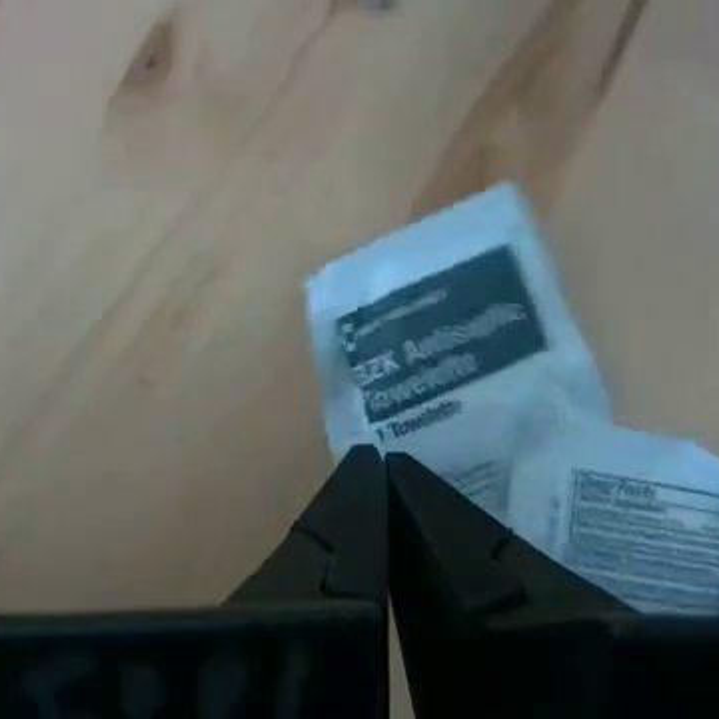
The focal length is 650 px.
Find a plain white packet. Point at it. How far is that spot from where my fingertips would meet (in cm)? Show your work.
Where the fingertips would meet: pixel (391, 478), depth: about 11.0 cm
Plain white packet: pixel (452, 352), depth: about 11.3 cm
Ahead = object depth - fingertip depth = 11.3 - 11.0 = 0.3 cm
Right of the fingertips: about 1.1 cm
Down from the fingertips: about -2.1 cm
Total distance = sqrt(ahead^2 + right^2 + down^2) = sqrt(0.3^2 + 1.1^2 + (-2.1)^2) = 2.4 cm
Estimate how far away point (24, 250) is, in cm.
12.3
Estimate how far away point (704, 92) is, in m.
0.12
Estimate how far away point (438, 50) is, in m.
0.13
